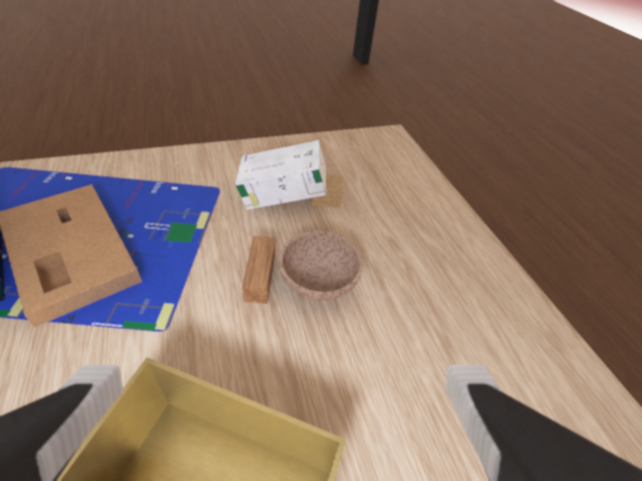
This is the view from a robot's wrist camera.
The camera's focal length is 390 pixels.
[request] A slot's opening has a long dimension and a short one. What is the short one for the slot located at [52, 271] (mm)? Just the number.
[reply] 29
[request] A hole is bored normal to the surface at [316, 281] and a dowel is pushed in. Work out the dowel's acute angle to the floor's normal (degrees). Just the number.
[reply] 0
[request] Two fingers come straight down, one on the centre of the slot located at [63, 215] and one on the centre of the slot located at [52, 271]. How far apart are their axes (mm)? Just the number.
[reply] 100
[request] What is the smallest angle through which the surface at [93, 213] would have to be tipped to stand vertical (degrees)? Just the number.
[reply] 90
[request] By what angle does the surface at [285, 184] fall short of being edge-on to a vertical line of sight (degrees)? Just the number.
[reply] 0
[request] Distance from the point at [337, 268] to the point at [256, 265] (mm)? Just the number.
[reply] 109
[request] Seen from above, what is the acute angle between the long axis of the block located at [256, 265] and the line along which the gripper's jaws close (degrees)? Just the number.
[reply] 88
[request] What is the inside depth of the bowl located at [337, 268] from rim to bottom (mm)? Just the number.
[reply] 37
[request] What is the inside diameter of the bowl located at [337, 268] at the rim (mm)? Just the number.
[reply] 96
